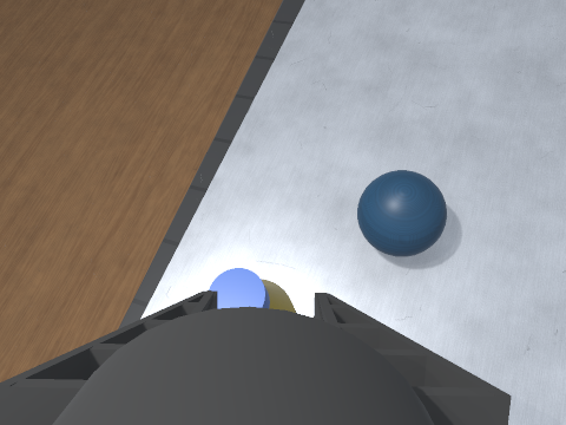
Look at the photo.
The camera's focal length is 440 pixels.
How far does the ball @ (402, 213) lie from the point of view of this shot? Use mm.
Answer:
311 millimeters
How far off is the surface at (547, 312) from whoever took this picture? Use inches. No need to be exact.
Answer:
13 inches
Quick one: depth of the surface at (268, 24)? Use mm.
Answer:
1491 millimeters
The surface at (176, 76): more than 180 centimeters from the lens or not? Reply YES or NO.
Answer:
NO
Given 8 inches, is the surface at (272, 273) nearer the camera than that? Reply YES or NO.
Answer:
NO
